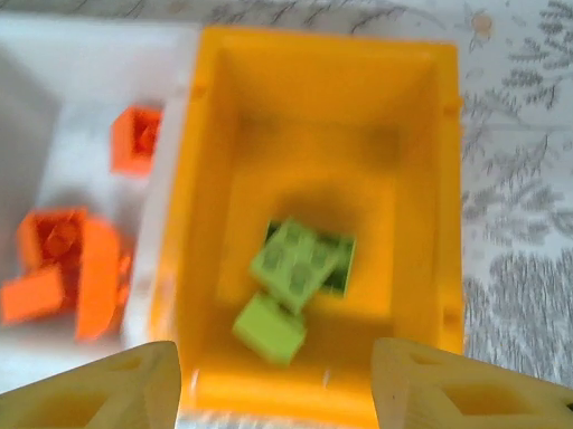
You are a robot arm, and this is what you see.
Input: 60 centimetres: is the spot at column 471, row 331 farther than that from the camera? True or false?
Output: false
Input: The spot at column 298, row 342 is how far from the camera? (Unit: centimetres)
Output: Somewhere near 21.2 centimetres.
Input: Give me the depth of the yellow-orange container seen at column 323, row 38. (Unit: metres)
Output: The depth is 0.201 metres.
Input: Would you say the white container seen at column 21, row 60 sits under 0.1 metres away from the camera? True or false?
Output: false
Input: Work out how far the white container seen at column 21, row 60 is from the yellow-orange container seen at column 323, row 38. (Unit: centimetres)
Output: My estimate is 16.5 centimetres.
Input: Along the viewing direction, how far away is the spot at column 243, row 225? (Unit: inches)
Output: Its depth is about 10.1 inches.
